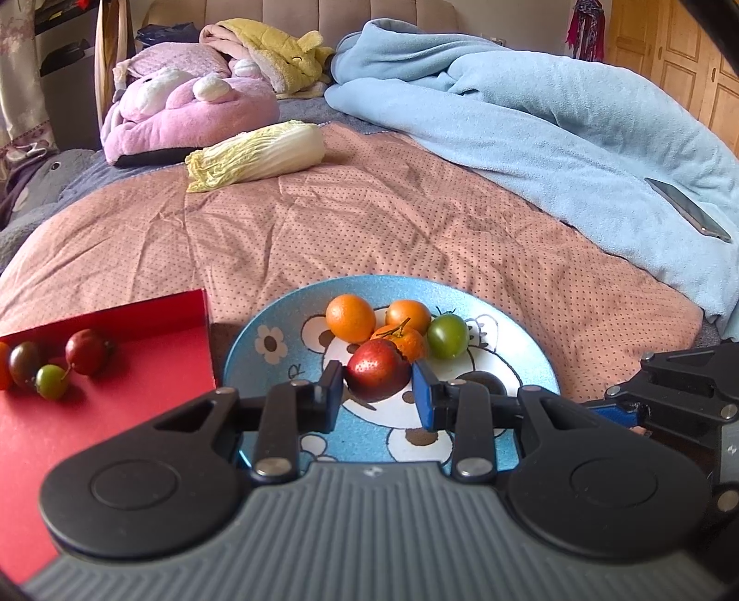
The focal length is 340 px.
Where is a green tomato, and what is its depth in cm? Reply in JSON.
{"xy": [446, 336], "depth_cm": 22.9}
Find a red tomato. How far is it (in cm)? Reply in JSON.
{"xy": [376, 370], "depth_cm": 14.4}
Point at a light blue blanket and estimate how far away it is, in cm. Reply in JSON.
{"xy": [531, 115], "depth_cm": 45.3}
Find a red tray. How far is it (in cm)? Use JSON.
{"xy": [115, 416], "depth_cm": 16.5}
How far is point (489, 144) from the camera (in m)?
0.45
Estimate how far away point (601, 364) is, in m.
0.23
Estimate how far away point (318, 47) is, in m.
1.05
